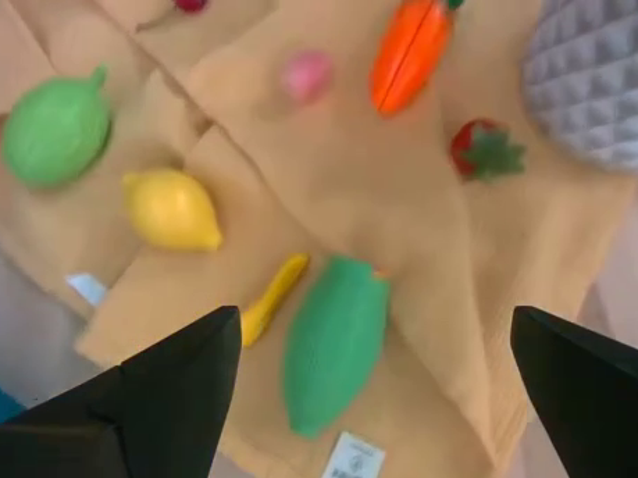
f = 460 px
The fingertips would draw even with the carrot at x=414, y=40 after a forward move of 18.4 cm.
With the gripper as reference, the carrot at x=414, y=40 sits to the right.
